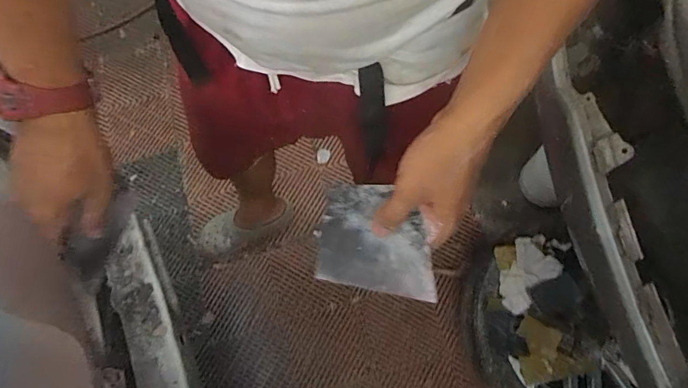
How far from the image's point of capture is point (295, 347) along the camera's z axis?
1184 mm

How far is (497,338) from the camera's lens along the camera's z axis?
968 mm

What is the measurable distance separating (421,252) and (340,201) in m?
0.104

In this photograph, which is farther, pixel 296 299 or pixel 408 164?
pixel 296 299

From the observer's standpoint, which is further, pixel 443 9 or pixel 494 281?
pixel 494 281

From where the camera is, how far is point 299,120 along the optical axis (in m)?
0.528

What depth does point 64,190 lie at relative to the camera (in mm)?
406

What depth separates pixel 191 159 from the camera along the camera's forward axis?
1.403m

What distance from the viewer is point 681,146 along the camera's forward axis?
0.688 metres

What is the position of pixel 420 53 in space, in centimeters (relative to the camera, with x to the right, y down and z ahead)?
(7.1, -13.0, 40.8)

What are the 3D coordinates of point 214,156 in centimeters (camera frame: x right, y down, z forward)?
(-24.3, -7.1, 85.4)

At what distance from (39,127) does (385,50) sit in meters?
0.299

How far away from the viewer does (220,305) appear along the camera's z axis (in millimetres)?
1229

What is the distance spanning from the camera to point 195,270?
126.8cm

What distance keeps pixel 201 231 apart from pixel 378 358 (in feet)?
2.011

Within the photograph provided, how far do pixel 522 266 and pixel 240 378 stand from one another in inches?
30.30

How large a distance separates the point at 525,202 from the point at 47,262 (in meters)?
1.004

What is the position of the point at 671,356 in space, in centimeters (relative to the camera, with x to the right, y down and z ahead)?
(38.6, 19.1, 49.6)

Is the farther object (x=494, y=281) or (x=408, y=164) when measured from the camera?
(x=494, y=281)

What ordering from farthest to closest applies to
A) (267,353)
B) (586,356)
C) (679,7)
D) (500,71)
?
(267,353), (586,356), (679,7), (500,71)

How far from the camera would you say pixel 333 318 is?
1.205 metres

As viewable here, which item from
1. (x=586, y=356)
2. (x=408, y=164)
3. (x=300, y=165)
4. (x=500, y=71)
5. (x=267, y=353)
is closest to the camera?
(x=500, y=71)

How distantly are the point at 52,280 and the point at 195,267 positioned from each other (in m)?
0.688
